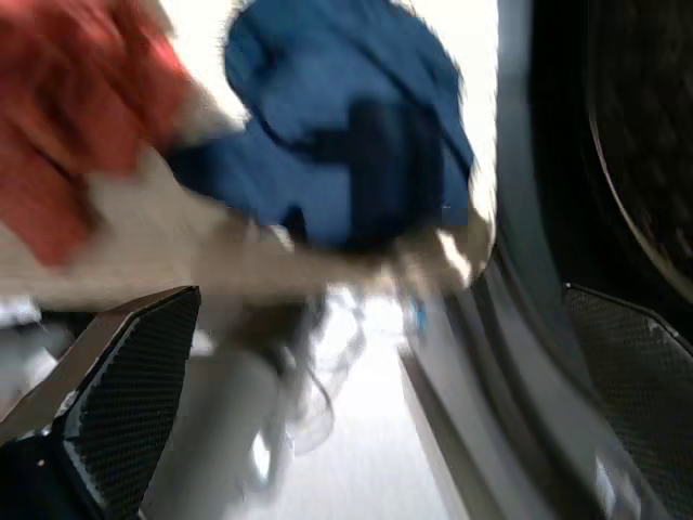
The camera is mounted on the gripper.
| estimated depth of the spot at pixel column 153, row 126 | 0.23 m |
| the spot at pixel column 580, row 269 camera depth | 0.22 m |
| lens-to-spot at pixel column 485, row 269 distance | 0.23 m |
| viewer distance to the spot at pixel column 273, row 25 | 0.21 m |
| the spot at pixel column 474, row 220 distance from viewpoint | 0.23 m |
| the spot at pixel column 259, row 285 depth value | 0.24 m |
